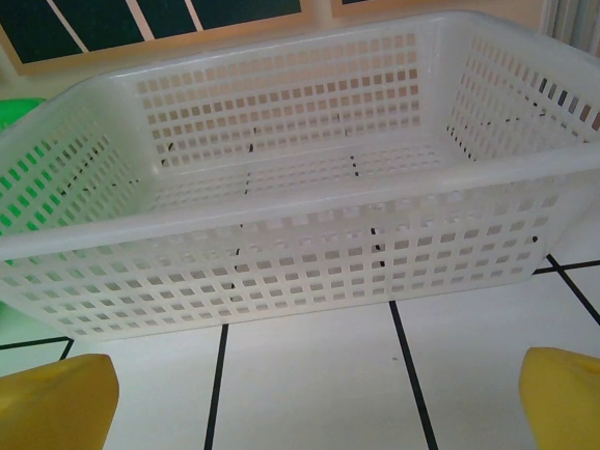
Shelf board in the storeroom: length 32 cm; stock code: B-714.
1. Tell me which of the point at (564, 242) and the point at (298, 362) sits nearer to the lens.
The point at (298, 362) is closer.
2. Between the white basket near (285, 218) and the point at (335, 442), what's the distance? A rough figure will do.
approx 10 cm
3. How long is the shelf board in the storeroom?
The shelf board in the storeroom is 32 cm long.
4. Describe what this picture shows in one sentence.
A white plastic basket with nothing in it sits on white tiles with dark lines between them, with two yellow gripper tips in the foreground and something green at the left.
5. Out of the white basket near (285, 218) and the point at (485, 106), which is closer in?
The white basket near (285, 218) is nearer the lens.
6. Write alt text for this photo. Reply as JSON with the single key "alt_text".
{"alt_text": "An empty white plastic basket on a white tiled surface, with yellow gripper fingertips at the lower corners."}
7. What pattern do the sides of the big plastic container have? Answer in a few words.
a grid of small holes
